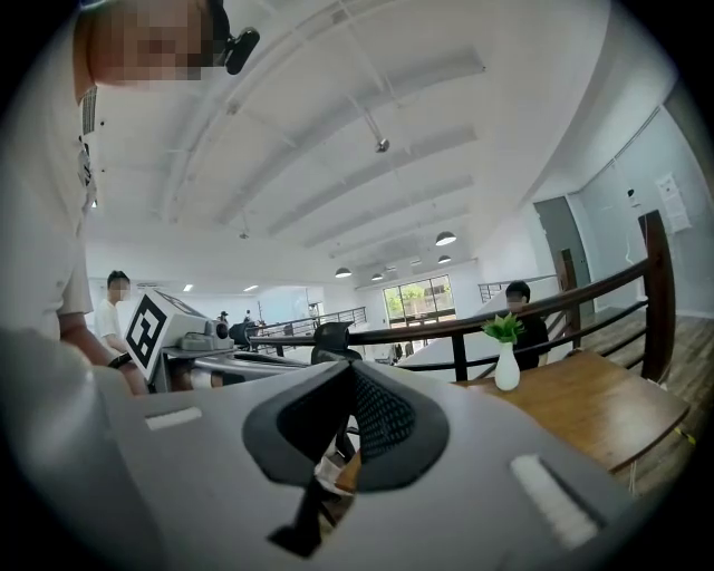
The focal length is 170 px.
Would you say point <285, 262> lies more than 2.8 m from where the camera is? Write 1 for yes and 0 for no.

1

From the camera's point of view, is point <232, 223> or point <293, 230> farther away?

point <293, 230>

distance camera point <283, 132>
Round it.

2.0 m

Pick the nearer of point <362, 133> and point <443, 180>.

point <362, 133>

